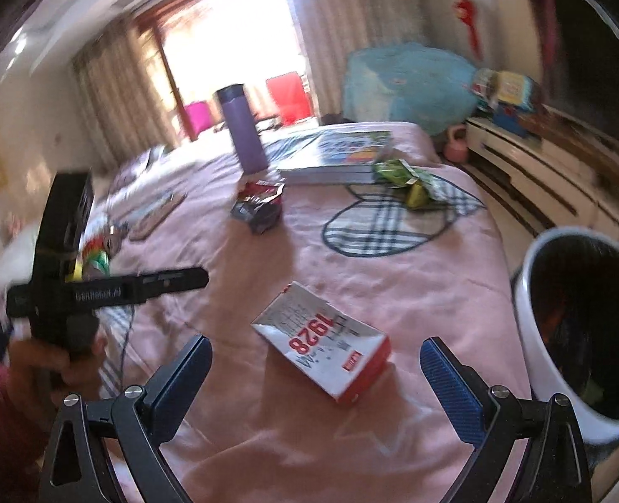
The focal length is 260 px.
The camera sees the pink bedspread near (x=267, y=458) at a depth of four inches.
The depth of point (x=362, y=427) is four inches.
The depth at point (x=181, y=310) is nine inches.
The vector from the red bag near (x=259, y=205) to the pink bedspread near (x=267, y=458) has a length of nine inches.
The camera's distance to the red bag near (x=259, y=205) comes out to eleven inches.
